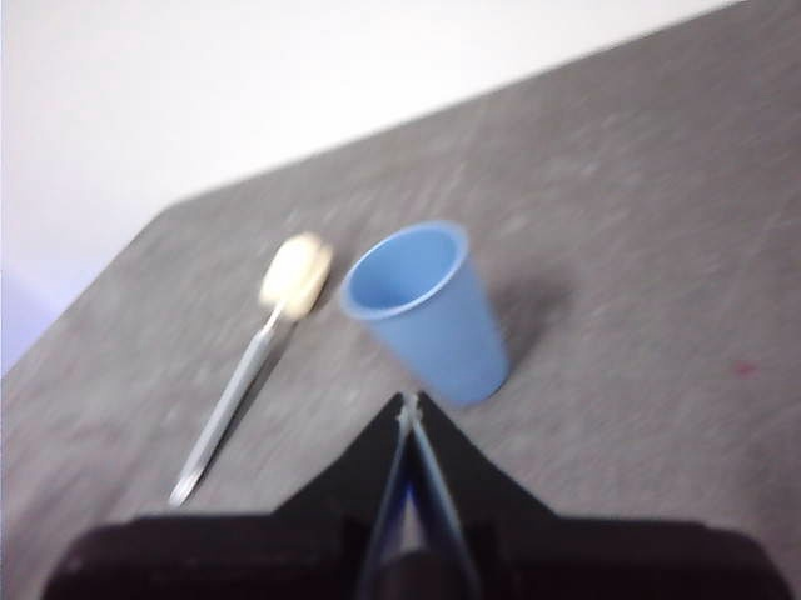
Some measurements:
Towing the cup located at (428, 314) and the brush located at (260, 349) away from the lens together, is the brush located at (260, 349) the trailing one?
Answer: No.
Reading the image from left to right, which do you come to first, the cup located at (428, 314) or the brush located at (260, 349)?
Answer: The brush.
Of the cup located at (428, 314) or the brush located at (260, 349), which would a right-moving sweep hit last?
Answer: The cup.
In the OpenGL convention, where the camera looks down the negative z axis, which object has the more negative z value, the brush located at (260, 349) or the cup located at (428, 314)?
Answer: The brush.
